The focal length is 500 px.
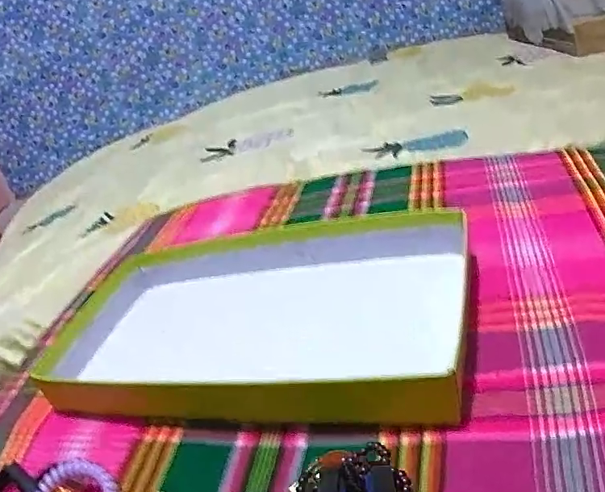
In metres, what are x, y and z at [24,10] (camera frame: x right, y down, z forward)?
(-0.864, -0.786, 1.256)

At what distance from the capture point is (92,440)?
273 millimetres

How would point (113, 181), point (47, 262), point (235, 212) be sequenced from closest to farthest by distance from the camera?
point (235, 212) → point (47, 262) → point (113, 181)

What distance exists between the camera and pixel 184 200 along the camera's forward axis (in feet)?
2.81

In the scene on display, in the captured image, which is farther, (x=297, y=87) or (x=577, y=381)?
(x=297, y=87)

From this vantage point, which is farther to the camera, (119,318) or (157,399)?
(119,318)

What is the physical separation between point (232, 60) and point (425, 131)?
86.2 centimetres

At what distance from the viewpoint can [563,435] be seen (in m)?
0.18

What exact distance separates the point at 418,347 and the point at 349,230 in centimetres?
11.2

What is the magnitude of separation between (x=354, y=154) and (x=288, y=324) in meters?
0.53

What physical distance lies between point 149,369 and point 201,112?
1.25 meters

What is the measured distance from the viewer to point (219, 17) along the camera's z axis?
54.97 inches

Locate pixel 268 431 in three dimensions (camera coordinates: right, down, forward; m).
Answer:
(-0.018, 0.093, 0.239)

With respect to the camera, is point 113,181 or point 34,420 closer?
point 34,420

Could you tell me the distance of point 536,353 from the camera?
0.23m

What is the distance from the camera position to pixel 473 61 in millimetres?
1267

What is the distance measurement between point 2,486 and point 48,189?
4.210 feet

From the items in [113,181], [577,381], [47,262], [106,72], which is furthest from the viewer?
[106,72]

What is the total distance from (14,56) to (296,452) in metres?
1.60

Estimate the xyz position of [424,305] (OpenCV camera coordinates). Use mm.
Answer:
(72, 34, 288)

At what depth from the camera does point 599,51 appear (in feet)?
3.83

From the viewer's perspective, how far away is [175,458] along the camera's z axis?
241mm

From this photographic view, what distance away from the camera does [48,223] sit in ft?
3.57
